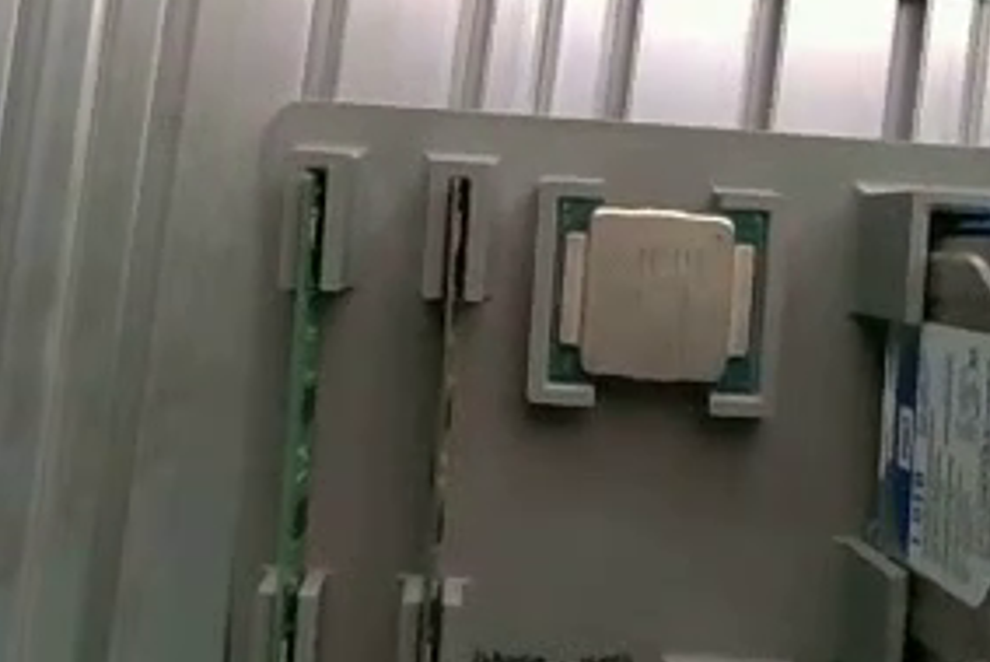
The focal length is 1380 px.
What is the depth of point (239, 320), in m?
0.370
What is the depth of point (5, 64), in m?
0.373
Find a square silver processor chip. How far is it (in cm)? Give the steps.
Position in the image: (659, 267)
Edges: (645, 380), (655, 212)
Apparent size = sqrt((655 - 645)**2 + (380 - 212)**2) = 168 px
True size ~ 4.3 cm
Depth = focal length * true size / apparent size = 1380 * 4.3 / 168 = 35.3 cm
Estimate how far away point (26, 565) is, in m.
0.366
